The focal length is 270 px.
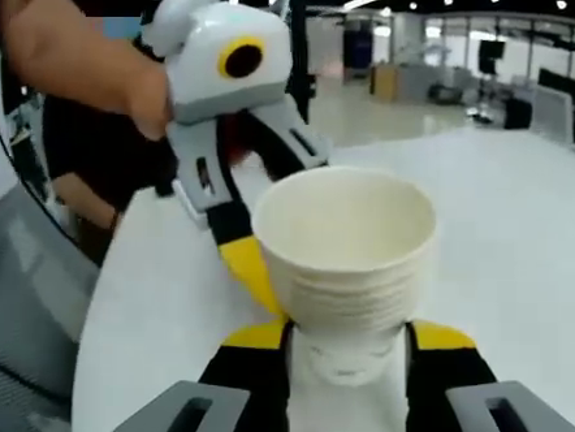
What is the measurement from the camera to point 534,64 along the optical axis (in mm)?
3099

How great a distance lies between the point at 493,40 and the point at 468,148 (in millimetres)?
4218

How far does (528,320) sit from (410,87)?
543.3cm

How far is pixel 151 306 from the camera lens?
10.24 inches

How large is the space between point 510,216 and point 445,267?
174 mm

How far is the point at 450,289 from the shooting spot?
0.752ft

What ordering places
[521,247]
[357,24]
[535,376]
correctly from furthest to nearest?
[357,24], [521,247], [535,376]

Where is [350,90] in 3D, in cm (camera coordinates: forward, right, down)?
(567.9, 134.5, -285.8)

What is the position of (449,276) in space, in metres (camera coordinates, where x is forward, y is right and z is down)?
(0.244, 0.163, 0.065)

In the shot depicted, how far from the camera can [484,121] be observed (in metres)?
3.652

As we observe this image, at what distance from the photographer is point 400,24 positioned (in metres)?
4.593

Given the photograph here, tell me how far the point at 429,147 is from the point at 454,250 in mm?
371

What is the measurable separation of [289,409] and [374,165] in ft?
1.431

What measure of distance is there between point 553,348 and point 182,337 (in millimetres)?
340

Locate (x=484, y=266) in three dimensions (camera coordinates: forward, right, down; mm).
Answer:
(244, 213, 60)

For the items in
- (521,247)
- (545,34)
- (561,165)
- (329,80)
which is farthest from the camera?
(329,80)

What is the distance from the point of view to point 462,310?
0.675 ft

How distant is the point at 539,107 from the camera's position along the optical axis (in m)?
1.264

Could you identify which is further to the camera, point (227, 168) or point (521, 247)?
point (521, 247)

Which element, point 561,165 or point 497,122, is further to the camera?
point 497,122

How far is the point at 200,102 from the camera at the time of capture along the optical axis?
152 mm

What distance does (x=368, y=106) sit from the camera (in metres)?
4.659
